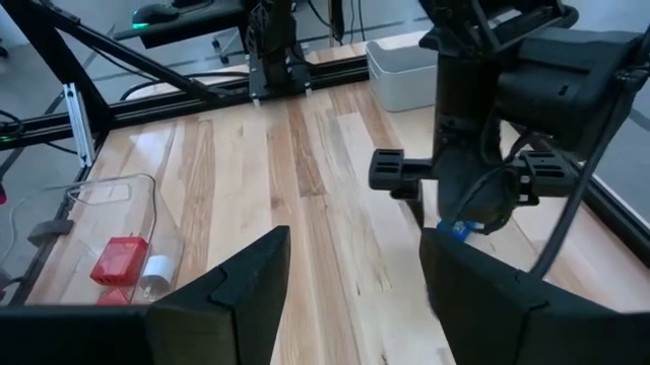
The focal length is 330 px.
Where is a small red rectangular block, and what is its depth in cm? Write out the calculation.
Location: (116, 270)
Opposite edges: (110, 285), (127, 238)
Size in pixels = √((127 − 110)² + (285 − 238)²) = 50 px
Actual size ≈ 6.0 cm
Depth = focal length × actual size ÷ size in pixels = 330 × 6.0 ÷ 50 = 39.6 cm
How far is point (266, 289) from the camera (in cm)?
7.8
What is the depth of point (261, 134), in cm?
59.8
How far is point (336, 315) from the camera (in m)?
0.36
